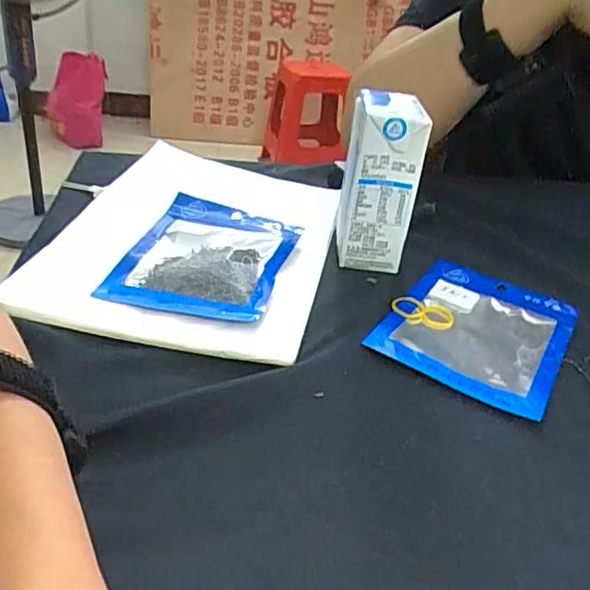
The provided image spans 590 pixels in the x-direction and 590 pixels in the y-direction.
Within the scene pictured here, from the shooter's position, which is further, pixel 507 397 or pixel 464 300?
pixel 464 300

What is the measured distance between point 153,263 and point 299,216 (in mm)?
245

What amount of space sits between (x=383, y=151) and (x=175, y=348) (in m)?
0.169

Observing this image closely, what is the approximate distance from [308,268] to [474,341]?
5.37 inches

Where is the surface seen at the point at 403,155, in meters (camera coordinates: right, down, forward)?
(0.066, -0.085, 0.354)

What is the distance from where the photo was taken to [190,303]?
326mm

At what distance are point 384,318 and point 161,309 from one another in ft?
0.425

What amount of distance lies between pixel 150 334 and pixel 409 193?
0.181 m

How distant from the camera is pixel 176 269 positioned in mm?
353

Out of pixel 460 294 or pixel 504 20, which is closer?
pixel 460 294

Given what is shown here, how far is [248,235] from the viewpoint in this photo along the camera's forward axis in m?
0.395

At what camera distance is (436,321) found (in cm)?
35.5

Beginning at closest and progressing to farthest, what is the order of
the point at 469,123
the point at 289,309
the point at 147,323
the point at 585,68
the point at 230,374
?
the point at 230,374 → the point at 147,323 → the point at 289,309 → the point at 585,68 → the point at 469,123

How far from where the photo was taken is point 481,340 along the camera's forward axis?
0.346 metres

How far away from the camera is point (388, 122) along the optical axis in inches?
13.40

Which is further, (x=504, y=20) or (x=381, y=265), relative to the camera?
(x=504, y=20)

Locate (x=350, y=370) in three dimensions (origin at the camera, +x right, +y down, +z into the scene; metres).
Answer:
(0.029, 0.039, 0.302)

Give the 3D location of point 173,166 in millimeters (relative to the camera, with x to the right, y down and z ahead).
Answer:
(-108, -114, 516)

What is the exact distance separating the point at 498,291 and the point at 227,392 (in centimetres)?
21.2

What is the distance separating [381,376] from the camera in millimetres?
301

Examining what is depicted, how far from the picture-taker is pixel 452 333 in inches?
13.76

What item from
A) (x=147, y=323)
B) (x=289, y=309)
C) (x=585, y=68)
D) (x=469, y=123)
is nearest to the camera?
(x=147, y=323)

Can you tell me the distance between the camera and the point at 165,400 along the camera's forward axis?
26.4 centimetres
